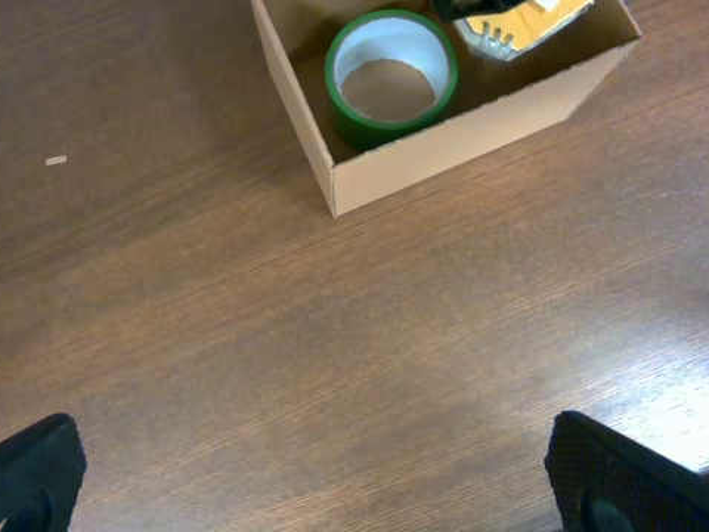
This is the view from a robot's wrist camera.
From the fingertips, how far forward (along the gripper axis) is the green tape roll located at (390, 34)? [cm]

Approximately 31.5 centimeters

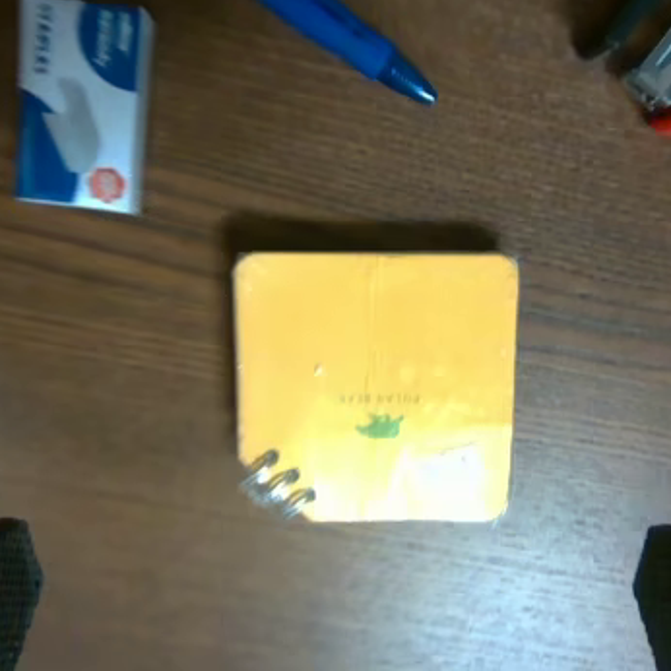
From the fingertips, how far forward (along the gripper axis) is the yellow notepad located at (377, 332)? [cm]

Approximately 9.0 centimeters

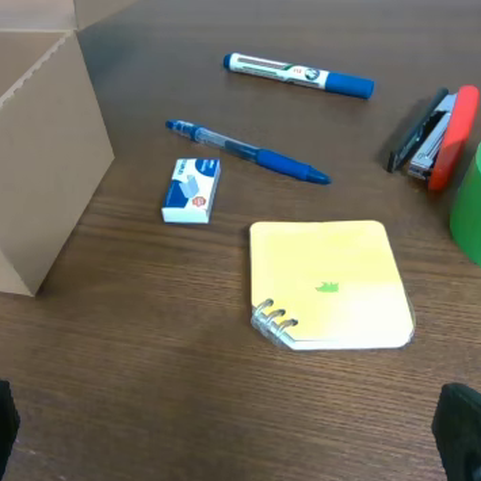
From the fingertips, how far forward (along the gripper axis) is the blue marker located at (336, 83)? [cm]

Approximately 32.3 centimeters

